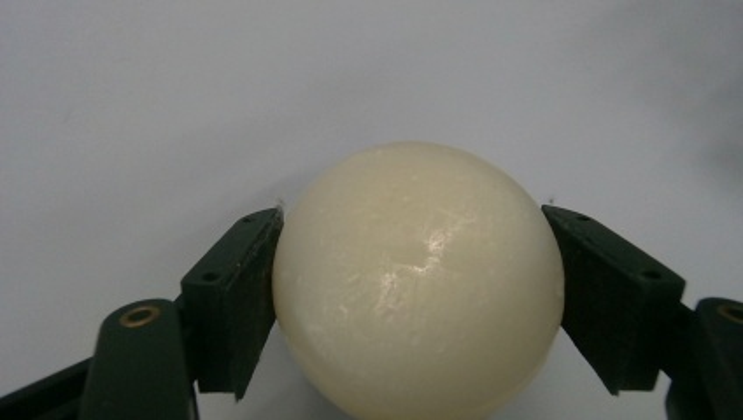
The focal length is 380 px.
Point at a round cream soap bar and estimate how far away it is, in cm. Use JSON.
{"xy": [419, 263], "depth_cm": 7.3}
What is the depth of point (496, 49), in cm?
18.1
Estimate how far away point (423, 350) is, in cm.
6.8
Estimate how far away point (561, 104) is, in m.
0.167
